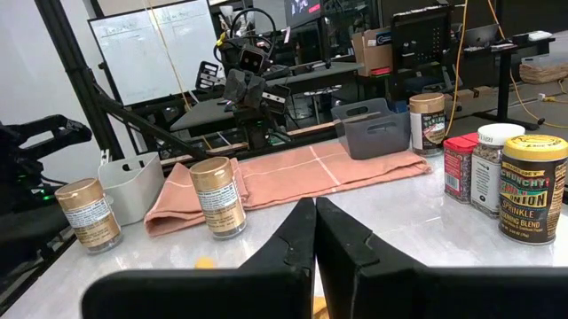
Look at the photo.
When the white-lidded jar at (493, 133) and the yellow-lidded spice jar at (535, 153) are compared, the object closer to the robot's fingertips is the yellow-lidded spice jar.
In the image, the sideways direction away from the gold-lidded jar at (211, 171) for the gripper is right.
The red-lidded jar at (460, 145), when compared with the gold-lidded jar at (211, 171) in the photo, sits on the right.
